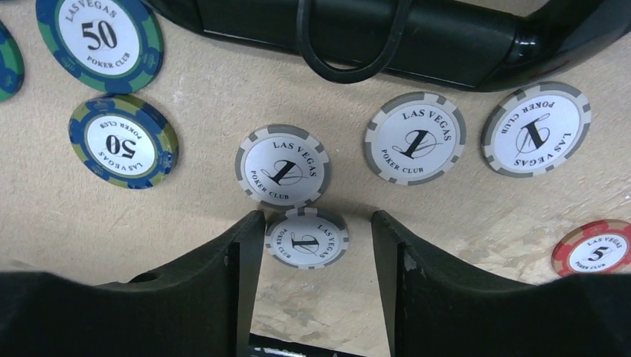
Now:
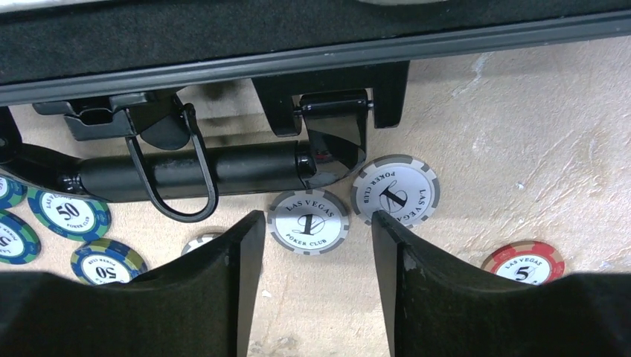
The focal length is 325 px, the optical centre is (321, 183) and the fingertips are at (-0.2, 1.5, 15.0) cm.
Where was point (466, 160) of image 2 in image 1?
[623, 112]
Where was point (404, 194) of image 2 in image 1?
[547, 133]
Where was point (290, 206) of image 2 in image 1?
[408, 113]
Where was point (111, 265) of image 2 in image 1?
[135, 138]
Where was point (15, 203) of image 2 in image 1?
out of view
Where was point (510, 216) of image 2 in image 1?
[622, 188]
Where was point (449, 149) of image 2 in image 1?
[616, 94]
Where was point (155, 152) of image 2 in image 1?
out of view
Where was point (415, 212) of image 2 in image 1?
[545, 158]
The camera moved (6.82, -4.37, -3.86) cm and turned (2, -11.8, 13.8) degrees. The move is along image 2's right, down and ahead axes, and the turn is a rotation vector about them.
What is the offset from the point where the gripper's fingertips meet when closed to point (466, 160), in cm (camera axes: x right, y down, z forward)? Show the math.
Same point in image 1: (623, 112)
Lens distortion: small
With the camera's turn undone = (623, 112) rotated by (-2, 11.8, -13.8) degrees = (739, 12)
Parallax in x = 739 - 466 = 273 px
Pixels from centre = 739 - 321 = 418 px
Depth = (focal length × move right - pixels from centre × move ahead) / parallax = (325 × 6.82 - 418 × (-3.86)) / 273 = (2216.5 - (-1613.48)) / 273 = 3829.98 / 273 = 14.0 cm
Right of the camera = (x - centre x) × depth / focal length = (466 - 321) × 14.0 / 325 = 6.2 cm
Down from the camera = (y - centre y) × depth / focal length = (160 - 183) × 14.0 / 325 = -1.0 cm
From the fingertips = (right, down, depth) - fingertips = (6.2, -1.0, 14.0) - (-0.2, 1.5, 15.0) = (6.4, -2.5, -1.0) cm
Between the fingers? no
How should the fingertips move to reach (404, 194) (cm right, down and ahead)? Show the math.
Same point in image 1: (547, 133)
Lens distortion: small
With the camera's turn undone = (547, 133) rotated by (-2, 11.8, -13.8) degrees = (639, 66)
Parallax in x = 639 - 404 = 235 px
Pixels from centre = 639 - 321 = 318 px
Depth = (focal length × move right - pixels from centre × move ahead) / parallax = (325 × 6.82 - 318 × (-3.86)) / 235 = (2216.5 - (-1227.48)) / 235 = 3443.98 / 235 = 14.7 cm
Right of the camera = (x - centre x) × depth / focal length = (404 - 321) × 14.7 / 325 = 3.8 cm
Down from the camera = (y - centre y) × depth / focal length = (194 - 183) × 14.7 / 325 = 0.5 cm
From the fingertips = (right, down, depth) - fingertips = (3.8, 0.5, 14.7) - (-0.2, 1.5, 15.0) = (4.0, -1.0, -0.3) cm
Between the fingers? maybe
